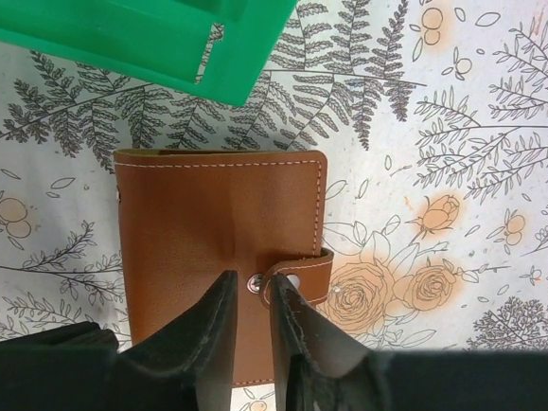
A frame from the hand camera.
[request] If the robot turns its camera a little to the left, does the small green plastic bin at [138, 38] move toward the middle of the view?
[reply] Yes
[request] Would a small pan to the left move the small green plastic bin at [138, 38] closer to the edge of the picture?
[reply] No
